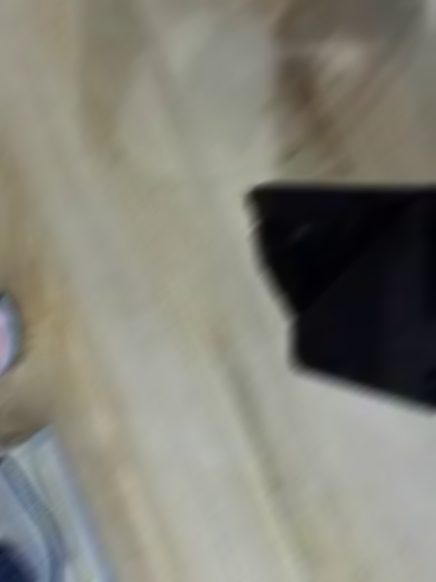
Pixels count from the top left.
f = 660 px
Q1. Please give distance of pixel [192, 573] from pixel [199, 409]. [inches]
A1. 4.6 in

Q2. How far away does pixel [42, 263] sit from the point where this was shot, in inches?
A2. 19.7 in

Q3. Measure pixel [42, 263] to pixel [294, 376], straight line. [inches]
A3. 7.9 in

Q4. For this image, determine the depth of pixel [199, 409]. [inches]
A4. 19.4 in

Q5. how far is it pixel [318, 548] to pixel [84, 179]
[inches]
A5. 12.0 in

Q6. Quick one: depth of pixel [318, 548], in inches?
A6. 19.3 in

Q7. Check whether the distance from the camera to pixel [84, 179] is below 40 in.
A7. yes

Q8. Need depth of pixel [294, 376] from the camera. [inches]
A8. 18.7 in

